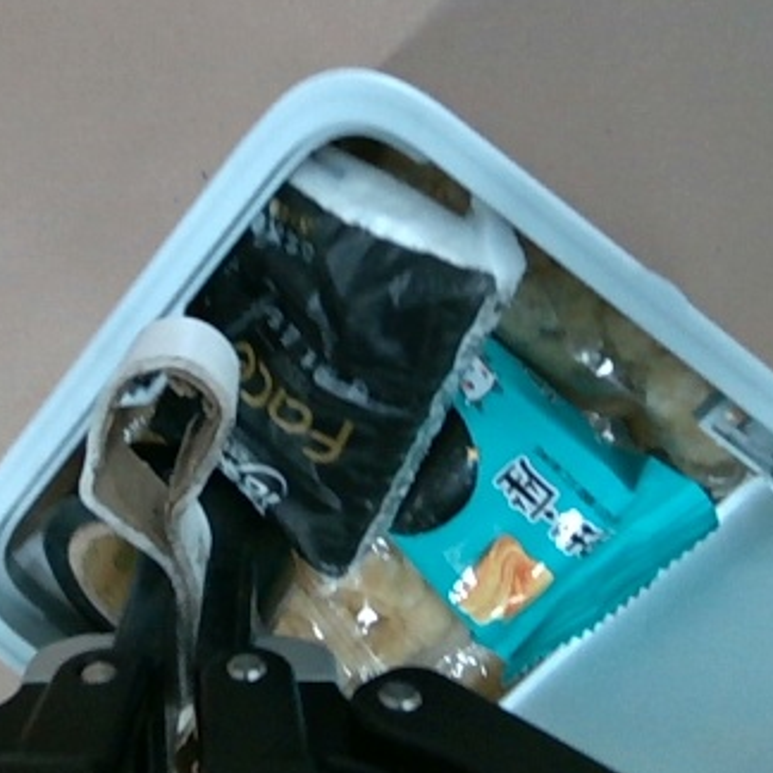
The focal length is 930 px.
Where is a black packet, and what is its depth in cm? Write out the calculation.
Location: (351, 375)
Opposite edges: (247, 492), (413, 186)
Span in the image = √((413 − 247)² + (492 − 186)²) = 348 px
True span ≈ 6.9 cm
Depth = focal length × true span ÷ span in the image = 930 × 6.9 ÷ 348 = 18.4 cm
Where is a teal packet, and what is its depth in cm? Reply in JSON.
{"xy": [557, 518], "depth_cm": 19.0}
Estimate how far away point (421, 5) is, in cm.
27.2
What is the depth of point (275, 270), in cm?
17.5
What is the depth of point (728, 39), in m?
0.258
